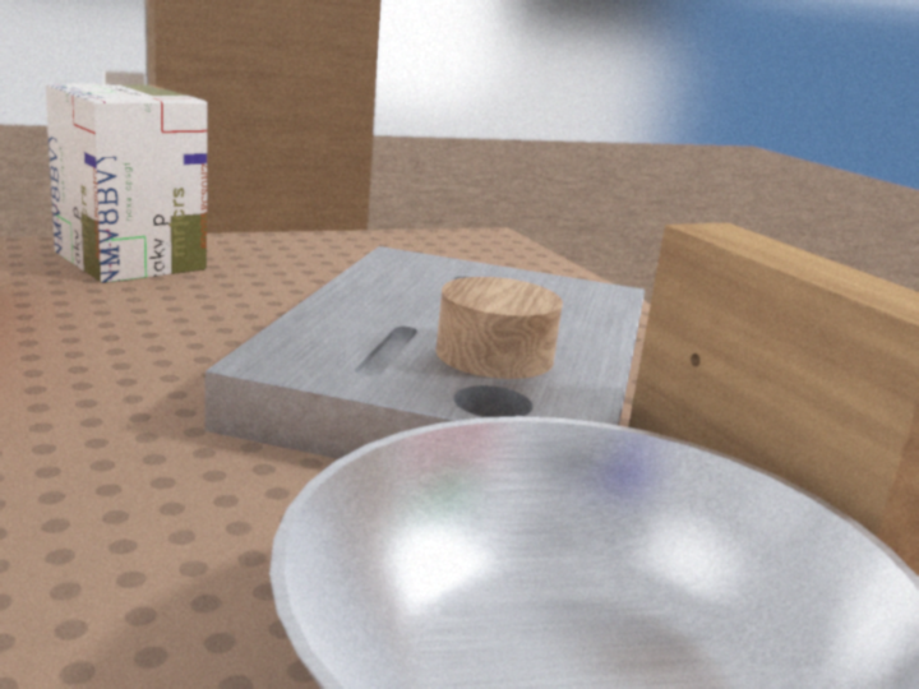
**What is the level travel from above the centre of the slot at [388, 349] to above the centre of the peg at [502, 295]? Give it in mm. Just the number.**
44

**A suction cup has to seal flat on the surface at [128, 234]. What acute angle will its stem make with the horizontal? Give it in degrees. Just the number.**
0

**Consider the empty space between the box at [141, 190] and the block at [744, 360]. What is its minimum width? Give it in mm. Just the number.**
279

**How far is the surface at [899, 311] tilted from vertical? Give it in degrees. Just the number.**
88

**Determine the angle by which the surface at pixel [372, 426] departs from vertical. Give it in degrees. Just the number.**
0

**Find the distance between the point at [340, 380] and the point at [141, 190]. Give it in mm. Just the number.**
212

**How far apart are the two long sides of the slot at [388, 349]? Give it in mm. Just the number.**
10

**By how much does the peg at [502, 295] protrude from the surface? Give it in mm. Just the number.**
26

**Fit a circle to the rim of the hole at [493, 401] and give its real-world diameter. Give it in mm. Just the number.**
29

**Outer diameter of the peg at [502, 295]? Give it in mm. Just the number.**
48

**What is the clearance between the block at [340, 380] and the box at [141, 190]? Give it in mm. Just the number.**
94

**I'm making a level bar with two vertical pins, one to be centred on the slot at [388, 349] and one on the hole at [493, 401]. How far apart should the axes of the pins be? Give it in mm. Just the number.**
59

